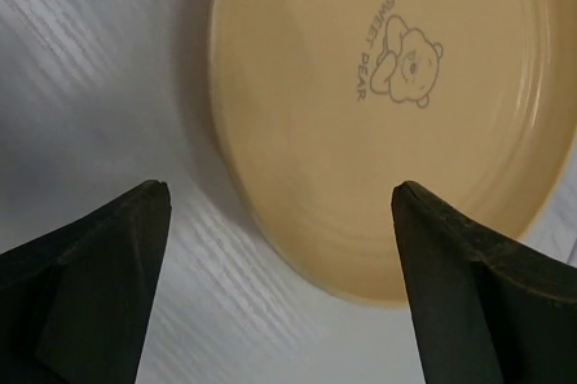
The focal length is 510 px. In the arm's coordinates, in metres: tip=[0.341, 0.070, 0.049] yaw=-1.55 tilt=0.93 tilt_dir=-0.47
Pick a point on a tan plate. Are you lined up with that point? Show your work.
Tan plate: at (401, 53)
Where the gripper would land, going straight down: (244, 180)
Error right in the picture ≈ 0.081 m
Error up in the picture ≈ 0.044 m
Picture right, in the arm's axes = (cos(yaw), sin(yaw)) = (cos(-1.55), sin(-1.55)) = (0.021, -1.000)
Picture up, in the arm's axes = (-sin(yaw), cos(yaw)) = (1.000, 0.021)
Move = error right * picture right + error up * picture up = 0.081 * (0.021, -1.000) + 0.044 * (1.000, 0.021) = (0.046, -0.080) m
Target = tip + move = (0.341, 0.070) + (0.046, -0.080) = (0.387, -0.010) m
Distance to move = sqrt(0.046^2 + (-0.080)^2) = 0.092 m
Lined up (within 0.02 m)? 0.092 >= 0.02, so no
